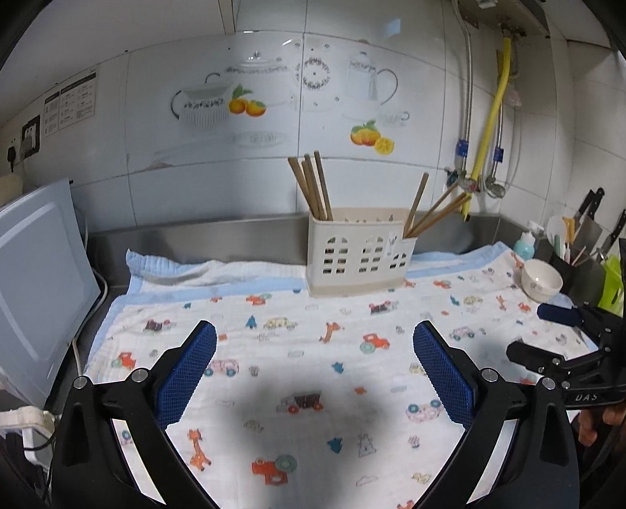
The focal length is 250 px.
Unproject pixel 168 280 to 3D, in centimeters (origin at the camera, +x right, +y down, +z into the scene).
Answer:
(-27.1, 4.9, 40.2)

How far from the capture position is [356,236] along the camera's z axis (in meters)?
0.375

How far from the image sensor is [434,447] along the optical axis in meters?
0.183

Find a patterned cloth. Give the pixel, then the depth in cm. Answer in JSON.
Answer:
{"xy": [313, 355], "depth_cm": 31.1}

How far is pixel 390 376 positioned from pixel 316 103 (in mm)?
451

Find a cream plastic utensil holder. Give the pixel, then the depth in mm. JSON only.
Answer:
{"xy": [360, 251], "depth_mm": 392}

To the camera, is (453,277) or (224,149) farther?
(453,277)

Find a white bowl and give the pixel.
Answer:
[541,279]

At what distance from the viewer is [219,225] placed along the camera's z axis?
419mm

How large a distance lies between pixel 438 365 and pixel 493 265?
0.622 m

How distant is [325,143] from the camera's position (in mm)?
423

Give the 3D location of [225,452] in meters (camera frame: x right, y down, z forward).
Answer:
(-0.090, 0.203, 0.178)

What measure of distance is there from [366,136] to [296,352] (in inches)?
15.81

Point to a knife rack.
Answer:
[582, 278]

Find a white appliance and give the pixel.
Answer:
(34, 295)

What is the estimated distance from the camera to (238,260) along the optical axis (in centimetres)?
45.6

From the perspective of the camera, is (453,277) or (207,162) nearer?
(207,162)

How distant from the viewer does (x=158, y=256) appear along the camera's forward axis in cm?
38.0

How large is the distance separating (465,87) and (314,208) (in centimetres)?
51.5

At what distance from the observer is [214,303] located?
388 mm

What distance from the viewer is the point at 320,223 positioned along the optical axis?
357 millimetres

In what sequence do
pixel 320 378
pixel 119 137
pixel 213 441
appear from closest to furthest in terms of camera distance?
pixel 213 441 → pixel 320 378 → pixel 119 137
